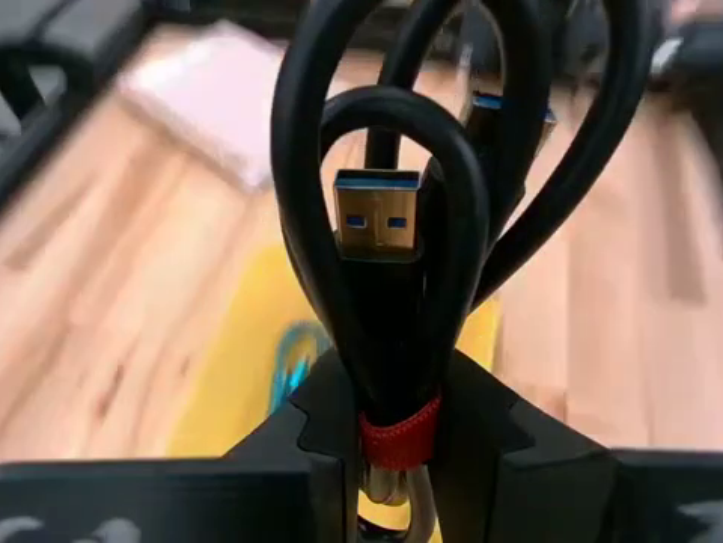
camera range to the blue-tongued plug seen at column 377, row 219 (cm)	8.0
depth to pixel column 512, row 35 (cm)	7.0
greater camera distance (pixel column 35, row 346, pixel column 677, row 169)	pixel column 677, row 169
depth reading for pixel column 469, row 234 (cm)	7.5
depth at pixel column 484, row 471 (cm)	6.4
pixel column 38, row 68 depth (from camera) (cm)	41.2
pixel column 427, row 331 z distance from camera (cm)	8.2
